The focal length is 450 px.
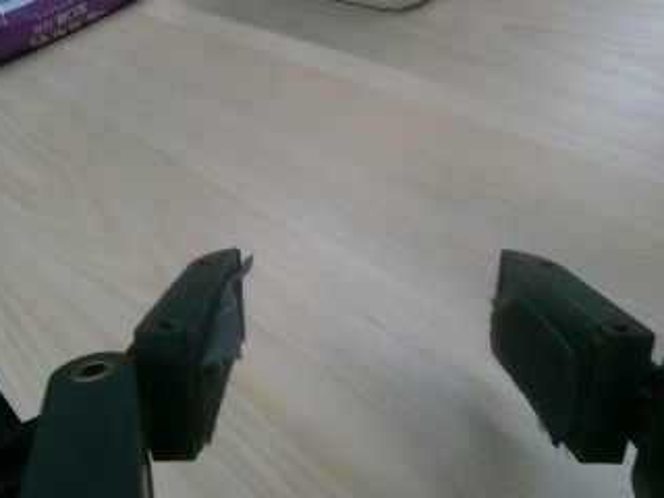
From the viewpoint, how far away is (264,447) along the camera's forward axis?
5.13 inches

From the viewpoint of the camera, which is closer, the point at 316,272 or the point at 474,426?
the point at 474,426

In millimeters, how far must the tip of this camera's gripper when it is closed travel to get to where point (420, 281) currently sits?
44

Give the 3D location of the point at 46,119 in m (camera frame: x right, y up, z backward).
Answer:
(-0.159, 0.072, -0.248)

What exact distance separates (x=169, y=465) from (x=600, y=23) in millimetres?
250

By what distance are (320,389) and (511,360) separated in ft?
0.21

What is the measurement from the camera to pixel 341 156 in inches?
7.46

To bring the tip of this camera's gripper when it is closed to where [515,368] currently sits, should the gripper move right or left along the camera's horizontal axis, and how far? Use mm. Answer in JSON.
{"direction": "right", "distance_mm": 29}

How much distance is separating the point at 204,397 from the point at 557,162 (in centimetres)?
15.2

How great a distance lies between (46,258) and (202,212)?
7.0cm

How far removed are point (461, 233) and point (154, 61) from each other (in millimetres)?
208

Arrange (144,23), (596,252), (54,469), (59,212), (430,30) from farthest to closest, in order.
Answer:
(144,23), (430,30), (59,212), (596,252), (54,469)

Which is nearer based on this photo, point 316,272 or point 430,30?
point 316,272

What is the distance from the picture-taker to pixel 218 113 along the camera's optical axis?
0.22 m

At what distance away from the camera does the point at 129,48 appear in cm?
27.4

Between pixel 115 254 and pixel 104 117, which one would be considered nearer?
pixel 115 254

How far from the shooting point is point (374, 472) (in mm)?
122

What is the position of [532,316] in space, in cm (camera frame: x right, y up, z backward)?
(3.6, -1.2, -8.2)

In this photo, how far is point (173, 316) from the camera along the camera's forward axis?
7.2 cm

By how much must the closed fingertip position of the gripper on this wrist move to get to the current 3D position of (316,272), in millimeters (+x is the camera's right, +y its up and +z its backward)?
(-13, -2, -48)

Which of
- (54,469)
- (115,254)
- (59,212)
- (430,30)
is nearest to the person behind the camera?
(54,469)

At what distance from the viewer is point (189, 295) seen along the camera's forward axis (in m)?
0.08

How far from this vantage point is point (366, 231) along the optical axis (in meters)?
0.17

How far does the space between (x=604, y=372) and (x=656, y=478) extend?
1.5 cm

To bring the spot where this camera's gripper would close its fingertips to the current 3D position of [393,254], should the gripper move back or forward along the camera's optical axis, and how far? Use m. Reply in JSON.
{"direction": "forward", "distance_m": 0.046}

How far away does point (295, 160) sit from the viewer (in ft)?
0.63

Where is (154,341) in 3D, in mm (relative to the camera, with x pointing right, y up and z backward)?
(-27, -14, -67)
